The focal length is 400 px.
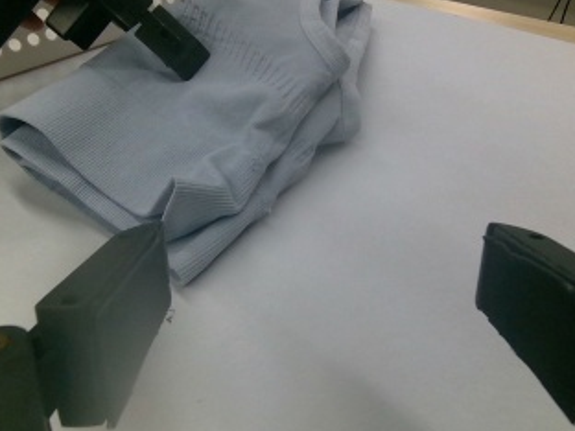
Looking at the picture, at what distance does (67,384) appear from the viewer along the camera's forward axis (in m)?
0.066

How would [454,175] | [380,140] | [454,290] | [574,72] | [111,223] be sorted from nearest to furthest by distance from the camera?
1. [454,290]
2. [111,223]
3. [454,175]
4. [380,140]
5. [574,72]

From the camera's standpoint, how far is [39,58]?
0.339 m

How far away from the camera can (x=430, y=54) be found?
331 mm

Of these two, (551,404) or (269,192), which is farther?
(269,192)

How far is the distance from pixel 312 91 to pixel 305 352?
133mm

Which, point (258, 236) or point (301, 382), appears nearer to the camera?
point (301, 382)

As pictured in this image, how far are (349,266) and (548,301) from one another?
0.107 meters

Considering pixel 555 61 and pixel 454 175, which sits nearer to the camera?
pixel 454 175

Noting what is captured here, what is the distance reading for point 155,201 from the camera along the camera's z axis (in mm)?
195

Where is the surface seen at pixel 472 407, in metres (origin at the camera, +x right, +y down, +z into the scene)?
(0.063, 0.066, 0.136)

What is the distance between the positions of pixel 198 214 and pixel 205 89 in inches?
3.22

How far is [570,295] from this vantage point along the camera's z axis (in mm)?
71

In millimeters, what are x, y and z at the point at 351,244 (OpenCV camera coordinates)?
(30, 14, 190)

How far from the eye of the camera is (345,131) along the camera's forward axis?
0.773 feet

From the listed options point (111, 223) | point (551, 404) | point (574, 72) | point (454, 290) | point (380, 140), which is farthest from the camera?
point (574, 72)

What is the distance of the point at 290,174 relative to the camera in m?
0.214

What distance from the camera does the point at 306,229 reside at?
0.651ft

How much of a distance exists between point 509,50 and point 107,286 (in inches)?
14.49

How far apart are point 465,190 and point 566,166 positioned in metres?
0.064

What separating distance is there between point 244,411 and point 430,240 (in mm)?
113

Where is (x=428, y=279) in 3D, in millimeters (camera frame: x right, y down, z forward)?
(61, 28, 174)

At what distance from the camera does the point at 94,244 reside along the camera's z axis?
0.646 ft
